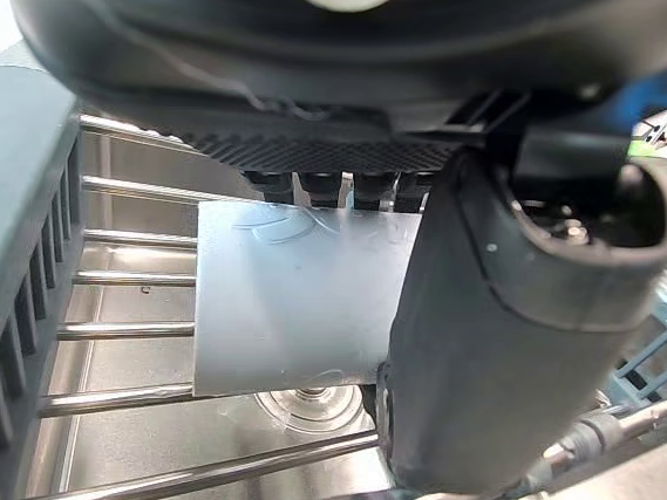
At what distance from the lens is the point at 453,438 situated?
0.222 feet

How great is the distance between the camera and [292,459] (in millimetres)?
107

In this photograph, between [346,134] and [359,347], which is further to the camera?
[359,347]

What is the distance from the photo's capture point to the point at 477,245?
53mm

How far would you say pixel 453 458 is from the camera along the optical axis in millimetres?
70

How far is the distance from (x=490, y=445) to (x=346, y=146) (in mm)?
64

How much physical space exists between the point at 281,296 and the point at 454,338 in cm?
5.1

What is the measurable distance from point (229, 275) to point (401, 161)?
0.180 feet

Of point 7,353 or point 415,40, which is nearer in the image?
point 415,40

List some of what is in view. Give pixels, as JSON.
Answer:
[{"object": "wire rack", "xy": [120, 333]}]

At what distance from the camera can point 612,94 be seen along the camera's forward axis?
0.147ft

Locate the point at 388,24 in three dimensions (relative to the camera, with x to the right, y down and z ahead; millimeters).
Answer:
(7, -28, 43)

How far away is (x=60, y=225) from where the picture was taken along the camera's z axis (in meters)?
0.137

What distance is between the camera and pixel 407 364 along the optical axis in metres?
0.073

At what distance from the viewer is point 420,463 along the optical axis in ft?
0.246

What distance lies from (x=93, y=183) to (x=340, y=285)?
0.423ft

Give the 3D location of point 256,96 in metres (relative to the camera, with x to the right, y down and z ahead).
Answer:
(-0.012, -0.024, 0.055)

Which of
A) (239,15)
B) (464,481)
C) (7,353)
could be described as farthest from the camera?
(7,353)
